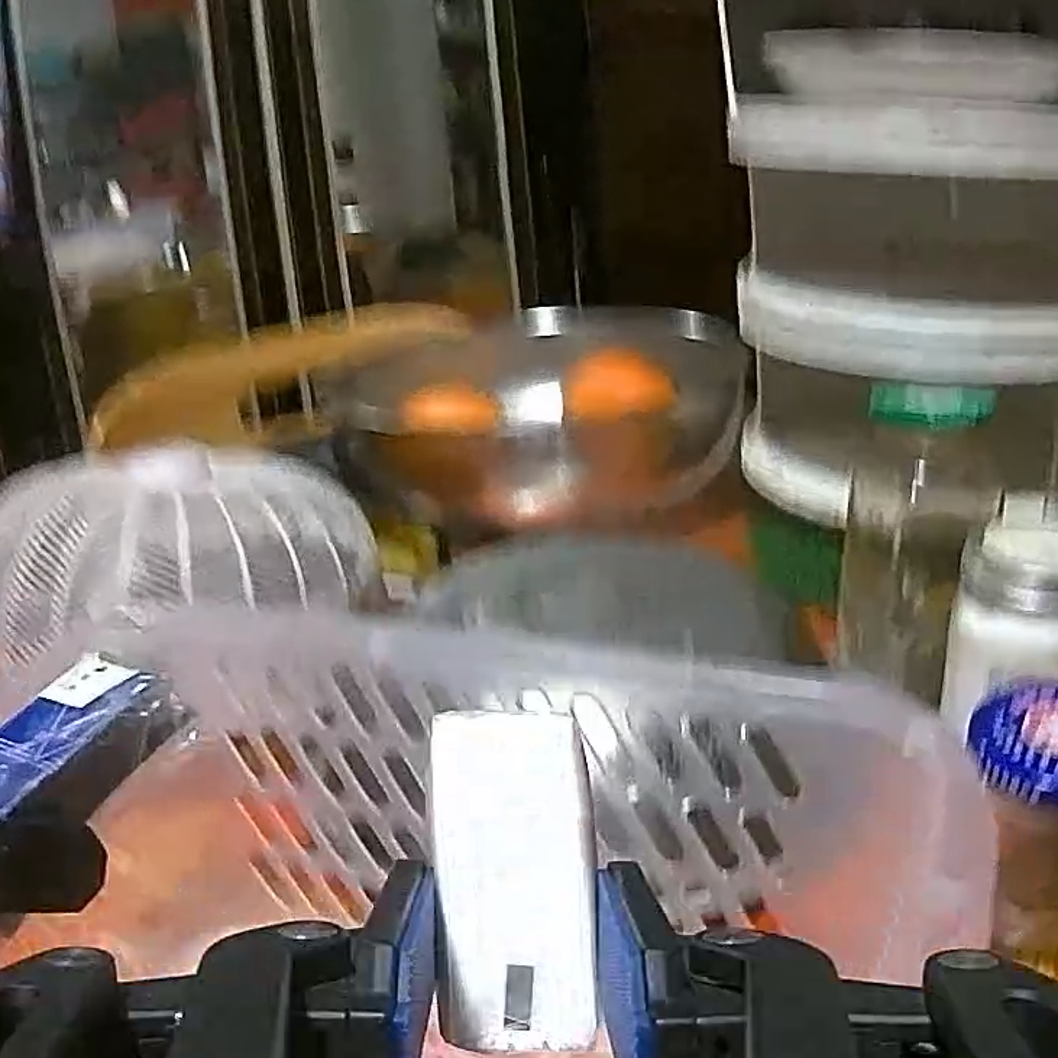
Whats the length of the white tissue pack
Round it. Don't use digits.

four centimetres

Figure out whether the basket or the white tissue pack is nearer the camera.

the white tissue pack

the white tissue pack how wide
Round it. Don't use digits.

two centimetres

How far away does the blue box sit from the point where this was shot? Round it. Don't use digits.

twenty-two centimetres

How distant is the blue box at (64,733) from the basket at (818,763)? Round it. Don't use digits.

nineteen centimetres

